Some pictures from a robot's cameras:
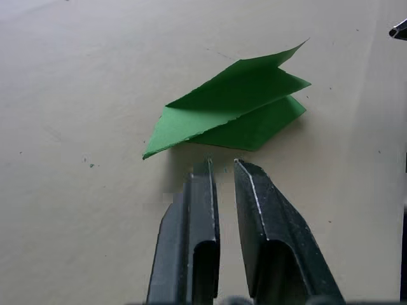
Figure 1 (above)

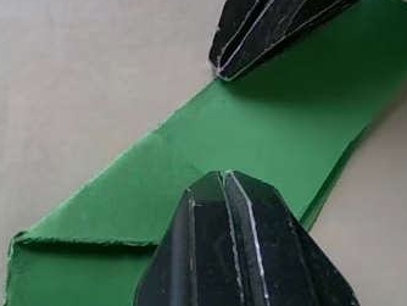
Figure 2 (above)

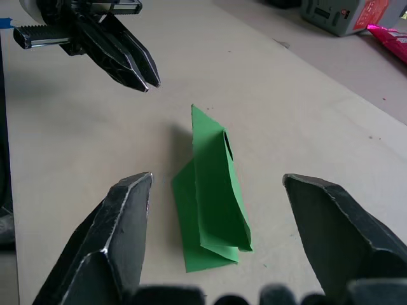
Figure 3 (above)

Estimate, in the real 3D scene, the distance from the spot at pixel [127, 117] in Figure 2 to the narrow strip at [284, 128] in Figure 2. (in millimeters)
37 mm.
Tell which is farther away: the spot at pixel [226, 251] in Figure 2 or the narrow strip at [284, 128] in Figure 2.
The narrow strip at [284, 128] in Figure 2.
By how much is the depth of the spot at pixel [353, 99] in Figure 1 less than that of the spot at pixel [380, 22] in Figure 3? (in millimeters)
233 mm.
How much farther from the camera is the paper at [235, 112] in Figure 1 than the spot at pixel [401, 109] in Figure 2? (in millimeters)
51 mm.
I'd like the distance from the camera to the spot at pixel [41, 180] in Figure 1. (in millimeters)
142 mm.
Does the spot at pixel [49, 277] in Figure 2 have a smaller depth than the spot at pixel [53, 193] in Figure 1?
Yes.
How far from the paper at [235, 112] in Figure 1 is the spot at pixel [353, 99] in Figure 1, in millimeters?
138 mm.
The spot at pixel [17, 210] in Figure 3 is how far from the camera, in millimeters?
178 mm.
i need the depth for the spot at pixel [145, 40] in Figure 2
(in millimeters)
122 mm.
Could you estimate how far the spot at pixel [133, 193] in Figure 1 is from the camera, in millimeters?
149 mm.
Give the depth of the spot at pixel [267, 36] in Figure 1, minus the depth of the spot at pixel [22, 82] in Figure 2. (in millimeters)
158 mm.
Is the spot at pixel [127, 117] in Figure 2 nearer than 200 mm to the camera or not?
Yes.
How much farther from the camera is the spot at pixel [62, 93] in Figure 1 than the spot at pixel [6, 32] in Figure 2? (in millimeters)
60 mm.
